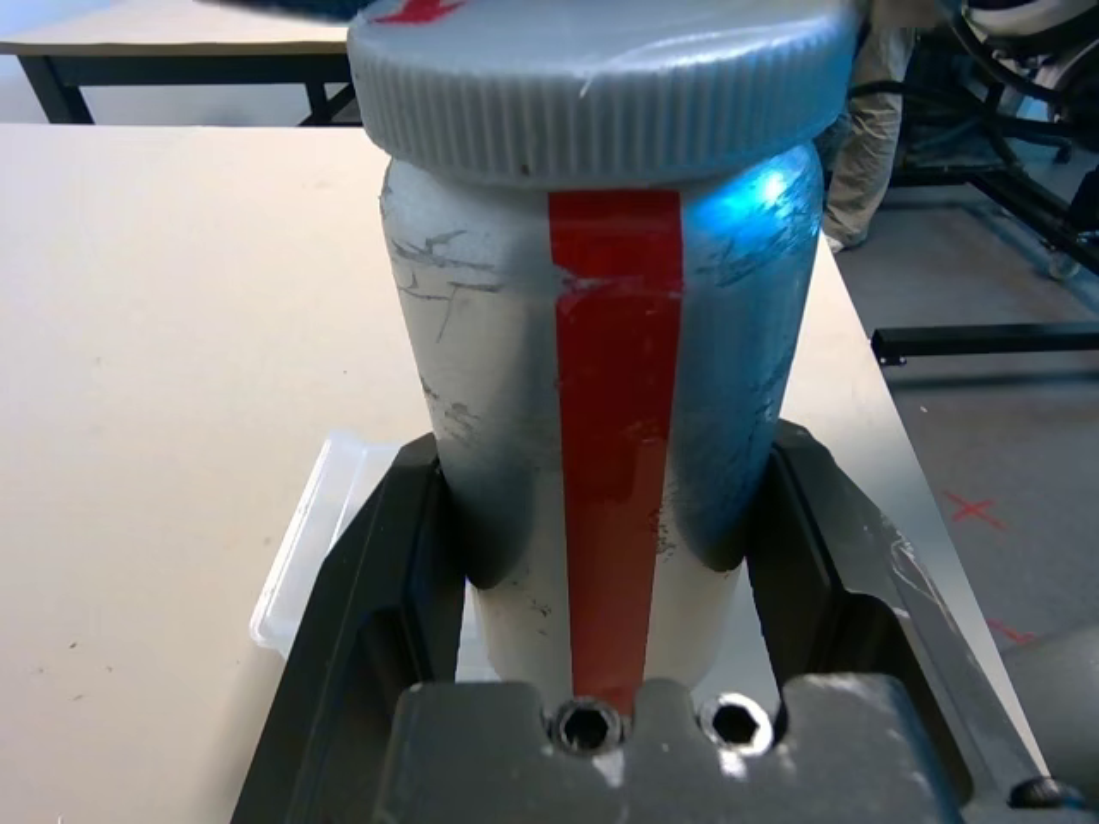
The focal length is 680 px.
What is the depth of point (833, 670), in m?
0.09
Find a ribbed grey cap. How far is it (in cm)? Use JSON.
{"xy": [512, 93], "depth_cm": 6.6}
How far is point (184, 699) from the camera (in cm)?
21.0
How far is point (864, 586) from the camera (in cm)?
8.7
